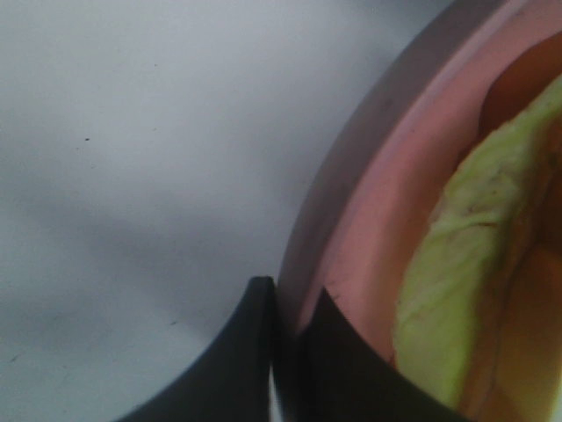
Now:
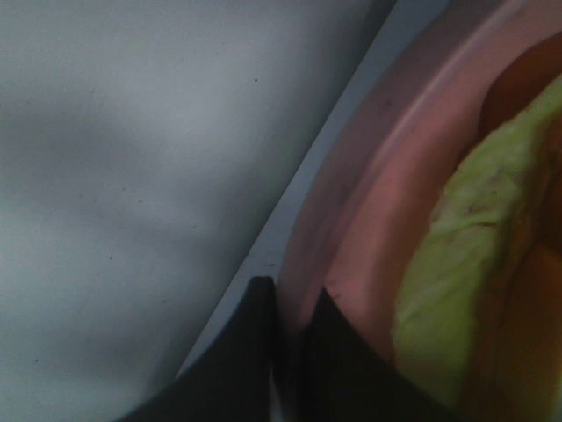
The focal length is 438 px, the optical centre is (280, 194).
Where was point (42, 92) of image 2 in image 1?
hidden
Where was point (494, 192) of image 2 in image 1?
moved
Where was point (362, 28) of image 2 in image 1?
out of view
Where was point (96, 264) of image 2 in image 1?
hidden
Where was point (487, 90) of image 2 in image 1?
moved
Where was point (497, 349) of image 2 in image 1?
moved
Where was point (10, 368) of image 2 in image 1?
hidden
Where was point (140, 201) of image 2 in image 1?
hidden
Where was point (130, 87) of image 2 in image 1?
hidden
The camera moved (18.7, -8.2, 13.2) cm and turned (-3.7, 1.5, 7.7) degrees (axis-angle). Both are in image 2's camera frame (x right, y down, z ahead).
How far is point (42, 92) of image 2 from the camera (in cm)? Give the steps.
Same point in image 1: hidden, so can't triangulate
Estimated depth ~ 15.2 cm
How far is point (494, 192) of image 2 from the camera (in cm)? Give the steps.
Same point in image 1: it moved, so can't triangulate
Estimated depth ~ 11.7 cm
